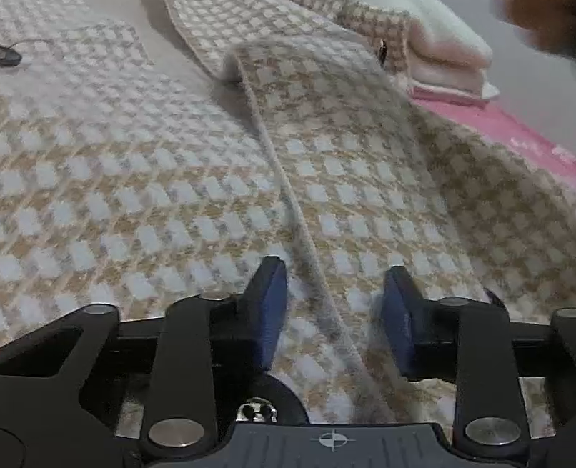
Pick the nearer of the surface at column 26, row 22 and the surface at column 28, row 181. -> surface at column 28, row 181
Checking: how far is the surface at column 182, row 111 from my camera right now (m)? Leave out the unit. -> 0.214
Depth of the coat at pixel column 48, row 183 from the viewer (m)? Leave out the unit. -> 0.141
